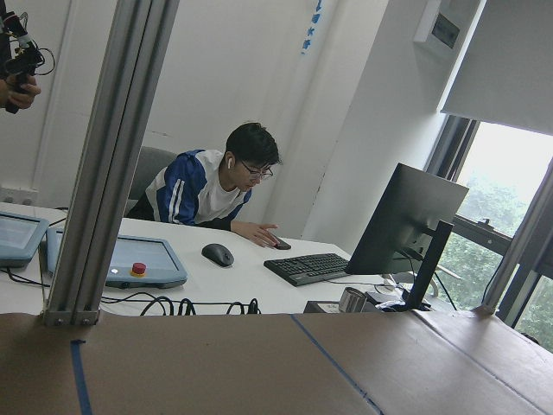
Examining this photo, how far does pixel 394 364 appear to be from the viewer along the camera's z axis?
0.751 metres

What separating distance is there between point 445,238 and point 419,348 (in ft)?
1.379

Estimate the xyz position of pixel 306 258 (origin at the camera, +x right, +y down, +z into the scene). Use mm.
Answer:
(105, 176, 1438)

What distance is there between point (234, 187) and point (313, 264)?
1.596 ft

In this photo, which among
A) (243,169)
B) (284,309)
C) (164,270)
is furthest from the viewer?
(243,169)

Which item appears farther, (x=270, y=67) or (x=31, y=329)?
(x=270, y=67)

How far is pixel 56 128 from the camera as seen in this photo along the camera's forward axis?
7.086 feet

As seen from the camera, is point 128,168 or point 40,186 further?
point 40,186

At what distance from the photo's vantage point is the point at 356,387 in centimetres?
63.9

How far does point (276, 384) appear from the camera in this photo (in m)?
0.578

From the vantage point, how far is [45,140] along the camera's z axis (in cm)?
213.9

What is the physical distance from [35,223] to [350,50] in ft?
6.347

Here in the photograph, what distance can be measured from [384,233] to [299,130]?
160.9 cm

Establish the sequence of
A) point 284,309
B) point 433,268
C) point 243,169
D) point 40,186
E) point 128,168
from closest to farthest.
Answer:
point 128,168, point 284,309, point 433,268, point 243,169, point 40,186

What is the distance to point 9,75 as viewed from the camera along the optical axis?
100.8cm

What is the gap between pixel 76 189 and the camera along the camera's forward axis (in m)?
0.488

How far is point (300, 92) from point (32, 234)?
1.984 m

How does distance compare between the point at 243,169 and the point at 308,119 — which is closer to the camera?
the point at 243,169

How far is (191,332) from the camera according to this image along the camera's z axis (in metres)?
0.629

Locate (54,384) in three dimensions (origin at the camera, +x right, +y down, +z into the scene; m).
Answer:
(-0.249, 0.195, 0.446)

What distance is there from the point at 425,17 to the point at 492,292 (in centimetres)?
181.5

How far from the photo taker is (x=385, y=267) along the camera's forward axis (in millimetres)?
1166

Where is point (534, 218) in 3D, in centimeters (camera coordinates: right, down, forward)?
(75.7, 2.5, 117.8)
